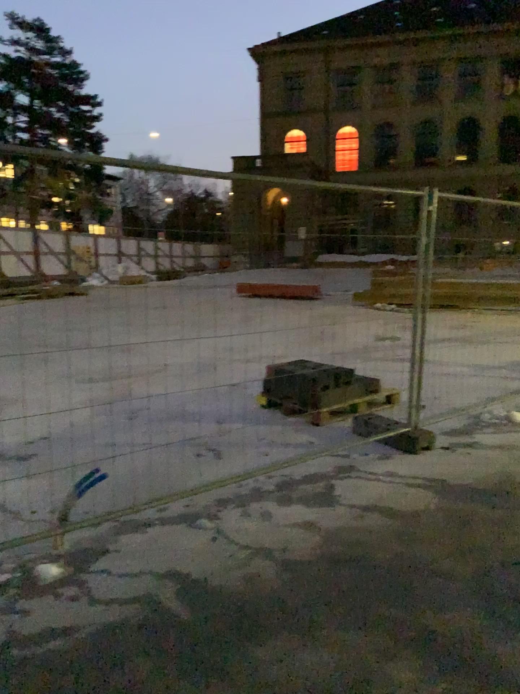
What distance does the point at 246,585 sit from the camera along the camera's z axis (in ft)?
8.67

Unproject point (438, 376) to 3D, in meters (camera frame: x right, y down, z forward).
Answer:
(1.54, 0.32, 4.92)

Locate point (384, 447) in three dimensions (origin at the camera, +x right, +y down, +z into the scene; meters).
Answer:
(0.98, 0.84, 4.48)

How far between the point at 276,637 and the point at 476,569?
1.12m

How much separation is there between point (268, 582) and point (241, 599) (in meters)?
0.18

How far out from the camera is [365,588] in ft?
8.67

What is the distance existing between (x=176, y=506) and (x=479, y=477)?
2080 millimetres

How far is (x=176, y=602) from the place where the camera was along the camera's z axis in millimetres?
2514

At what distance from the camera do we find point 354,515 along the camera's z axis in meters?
3.37

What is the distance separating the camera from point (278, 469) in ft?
13.2

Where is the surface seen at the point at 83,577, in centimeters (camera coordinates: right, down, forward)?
(-81, 111, 267)

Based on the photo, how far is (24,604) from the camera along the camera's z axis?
8.05ft

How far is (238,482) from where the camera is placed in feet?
12.4

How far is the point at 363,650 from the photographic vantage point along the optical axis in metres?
2.23

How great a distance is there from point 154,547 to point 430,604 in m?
1.37

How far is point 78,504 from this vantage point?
341cm
